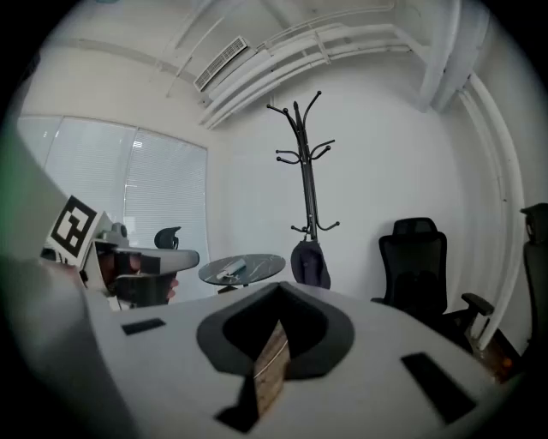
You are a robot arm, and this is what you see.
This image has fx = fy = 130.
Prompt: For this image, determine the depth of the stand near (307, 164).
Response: approx. 0.56 m

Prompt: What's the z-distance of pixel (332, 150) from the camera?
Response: approx. 1.09 m

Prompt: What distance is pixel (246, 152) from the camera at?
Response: approx. 1.71 m

